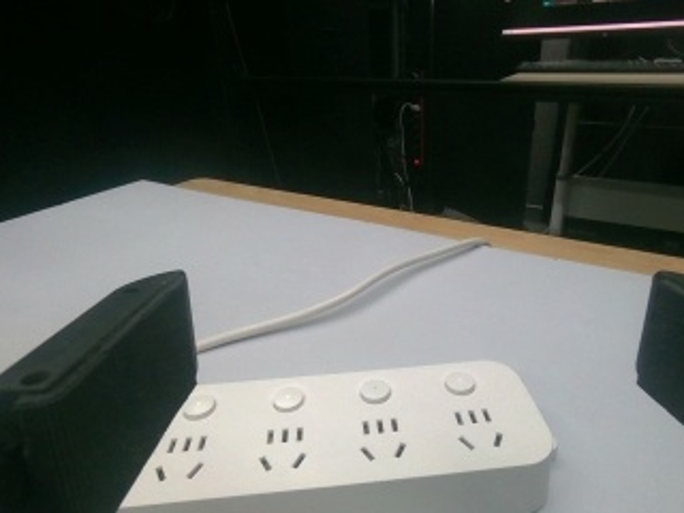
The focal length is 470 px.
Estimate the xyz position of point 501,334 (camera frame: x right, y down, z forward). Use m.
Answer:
(0.111, 0.054, 0.318)

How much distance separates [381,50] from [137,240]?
1399 millimetres

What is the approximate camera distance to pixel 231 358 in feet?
1.023

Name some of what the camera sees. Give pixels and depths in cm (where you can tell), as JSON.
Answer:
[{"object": "strip", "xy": [370, 426], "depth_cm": 20.7}, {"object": "cable", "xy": [338, 293]}]

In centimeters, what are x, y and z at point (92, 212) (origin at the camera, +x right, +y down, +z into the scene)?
(-31.4, -5.6, 60.1)

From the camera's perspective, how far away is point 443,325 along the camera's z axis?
333 millimetres

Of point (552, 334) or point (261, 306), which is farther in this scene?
point (261, 306)

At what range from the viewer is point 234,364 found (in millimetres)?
305

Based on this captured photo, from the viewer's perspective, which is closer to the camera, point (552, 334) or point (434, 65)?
point (552, 334)

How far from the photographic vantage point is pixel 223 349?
32.1 centimetres

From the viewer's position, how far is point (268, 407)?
0.220 meters

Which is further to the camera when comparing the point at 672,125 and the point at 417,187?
the point at 417,187

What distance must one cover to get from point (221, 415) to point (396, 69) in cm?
172.2

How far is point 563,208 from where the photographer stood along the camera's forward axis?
5.496ft

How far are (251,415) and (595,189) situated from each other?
172.4 cm

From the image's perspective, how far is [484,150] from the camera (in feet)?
6.578

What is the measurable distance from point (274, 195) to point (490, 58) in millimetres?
1560

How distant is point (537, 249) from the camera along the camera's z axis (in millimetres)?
473
